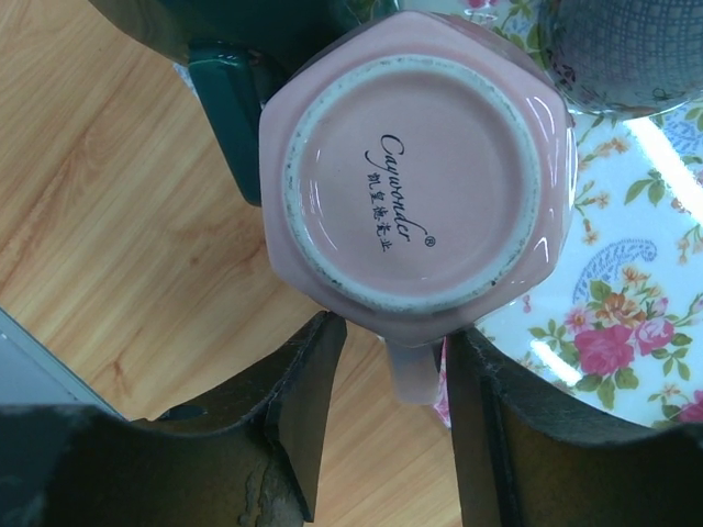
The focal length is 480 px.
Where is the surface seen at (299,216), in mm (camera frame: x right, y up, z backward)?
(-10, 9, -90)

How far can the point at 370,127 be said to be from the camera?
86 millimetres

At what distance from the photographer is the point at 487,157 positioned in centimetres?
8.3

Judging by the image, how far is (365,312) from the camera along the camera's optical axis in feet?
0.31

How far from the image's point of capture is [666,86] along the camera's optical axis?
134 millimetres

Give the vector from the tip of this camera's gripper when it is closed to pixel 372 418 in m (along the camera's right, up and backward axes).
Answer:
(-0.002, -0.054, -0.073)

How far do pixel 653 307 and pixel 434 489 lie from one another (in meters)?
0.13

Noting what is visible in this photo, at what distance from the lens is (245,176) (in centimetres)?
14.2

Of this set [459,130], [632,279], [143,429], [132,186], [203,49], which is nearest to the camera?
[143,429]

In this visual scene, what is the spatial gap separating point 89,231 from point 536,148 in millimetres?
208

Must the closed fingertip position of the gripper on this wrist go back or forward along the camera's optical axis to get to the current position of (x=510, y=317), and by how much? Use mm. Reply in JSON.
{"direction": "forward", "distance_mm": 51}

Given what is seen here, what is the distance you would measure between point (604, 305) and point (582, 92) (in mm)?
88

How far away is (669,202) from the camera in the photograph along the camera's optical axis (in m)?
0.18

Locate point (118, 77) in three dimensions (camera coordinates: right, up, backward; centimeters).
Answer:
(-9.8, 7.9, -20.9)

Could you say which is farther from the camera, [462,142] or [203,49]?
[203,49]

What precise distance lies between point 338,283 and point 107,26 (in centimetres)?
18.3

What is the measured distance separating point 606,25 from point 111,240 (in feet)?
0.70

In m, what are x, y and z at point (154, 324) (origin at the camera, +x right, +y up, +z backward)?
(-0.091, -0.028, -0.229)

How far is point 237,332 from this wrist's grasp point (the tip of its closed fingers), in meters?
0.10

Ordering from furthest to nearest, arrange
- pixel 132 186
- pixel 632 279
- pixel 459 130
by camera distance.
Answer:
pixel 132 186 → pixel 632 279 → pixel 459 130

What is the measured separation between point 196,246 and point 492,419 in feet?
0.57

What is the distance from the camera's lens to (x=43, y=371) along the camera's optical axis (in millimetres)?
245

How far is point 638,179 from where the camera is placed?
18.2cm

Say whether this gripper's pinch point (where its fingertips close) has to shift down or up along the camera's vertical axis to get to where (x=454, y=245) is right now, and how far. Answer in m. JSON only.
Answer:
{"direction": "up", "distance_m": 0.022}

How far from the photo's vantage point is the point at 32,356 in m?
0.24

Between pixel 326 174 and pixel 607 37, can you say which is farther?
pixel 607 37
